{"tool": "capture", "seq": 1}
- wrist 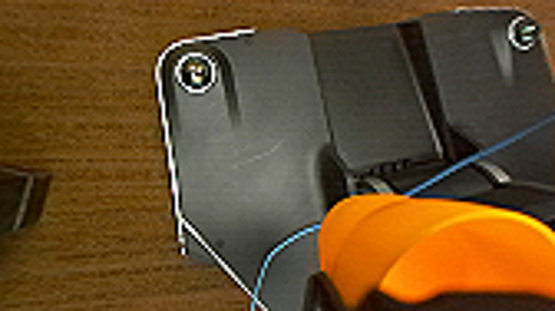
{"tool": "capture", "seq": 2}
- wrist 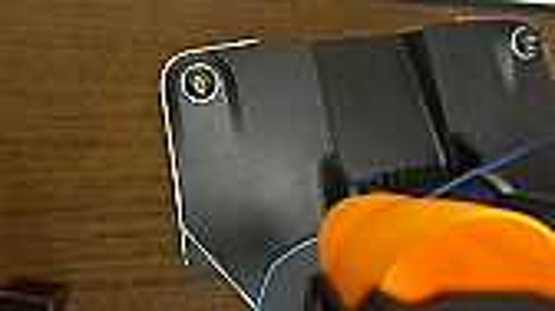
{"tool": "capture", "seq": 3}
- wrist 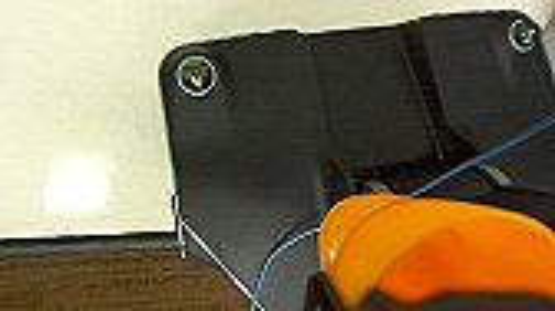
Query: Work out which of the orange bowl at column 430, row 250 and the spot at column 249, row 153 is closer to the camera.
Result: The orange bowl at column 430, row 250.
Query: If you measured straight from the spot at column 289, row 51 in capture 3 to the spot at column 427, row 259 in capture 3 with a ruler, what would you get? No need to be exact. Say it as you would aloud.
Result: Thirty-six centimetres.
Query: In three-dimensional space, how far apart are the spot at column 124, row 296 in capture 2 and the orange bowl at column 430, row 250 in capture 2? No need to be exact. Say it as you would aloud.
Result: Fifty-six centimetres.
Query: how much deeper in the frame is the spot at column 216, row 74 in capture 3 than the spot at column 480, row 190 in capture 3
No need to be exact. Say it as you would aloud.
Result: Six centimetres.
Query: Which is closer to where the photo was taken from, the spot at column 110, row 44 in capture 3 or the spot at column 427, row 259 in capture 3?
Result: The spot at column 427, row 259 in capture 3.
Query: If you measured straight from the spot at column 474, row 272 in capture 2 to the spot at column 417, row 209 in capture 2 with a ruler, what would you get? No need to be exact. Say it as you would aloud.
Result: Six centimetres.
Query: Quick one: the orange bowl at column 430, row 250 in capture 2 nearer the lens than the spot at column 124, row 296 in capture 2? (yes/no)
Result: Yes.
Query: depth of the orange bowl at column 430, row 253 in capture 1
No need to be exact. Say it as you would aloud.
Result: Fifteen centimetres.
